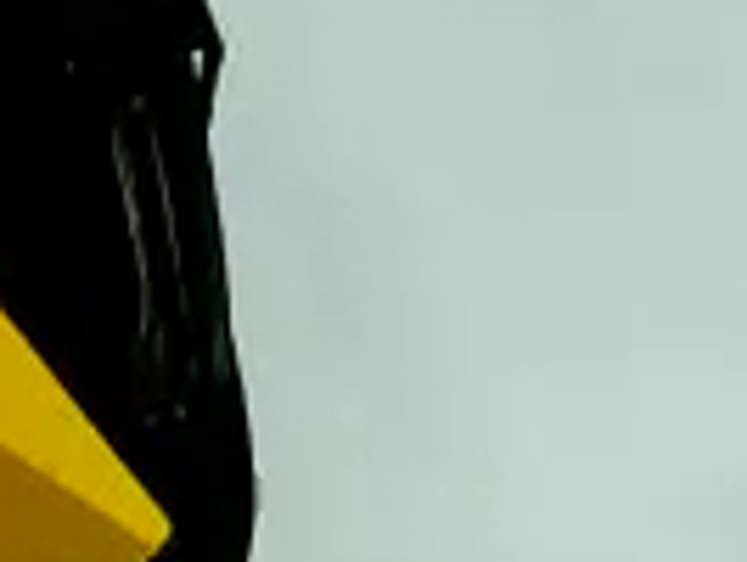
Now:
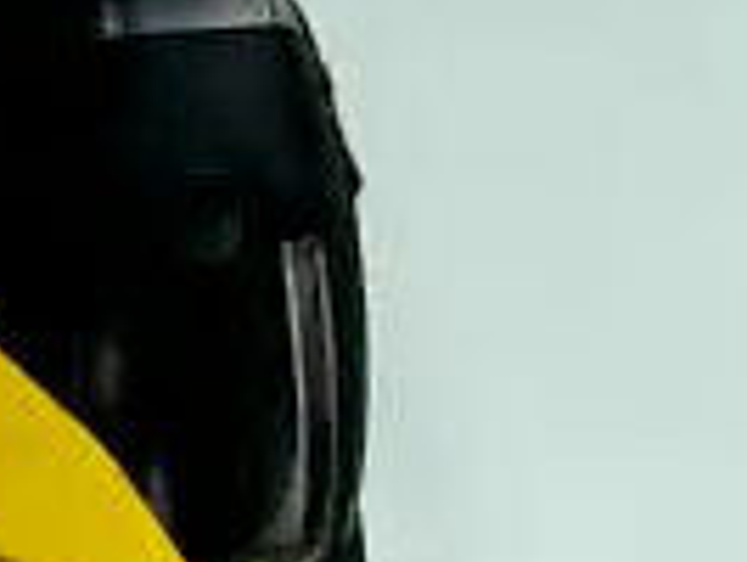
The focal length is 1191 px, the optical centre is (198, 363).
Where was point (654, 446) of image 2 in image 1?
[611, 328]
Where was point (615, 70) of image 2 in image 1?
out of view
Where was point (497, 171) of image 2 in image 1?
[457, 63]
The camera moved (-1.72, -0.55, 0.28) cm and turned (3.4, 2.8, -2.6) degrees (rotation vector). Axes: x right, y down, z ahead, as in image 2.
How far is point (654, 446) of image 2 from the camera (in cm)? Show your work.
In image 1: (611, 328)
Lens distortion: too large to triangulate
Depth ≈ 18.6 cm
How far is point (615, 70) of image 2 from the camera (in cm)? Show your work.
In image 1: out of view, so can't triangulate
Depth ≈ 25.6 cm
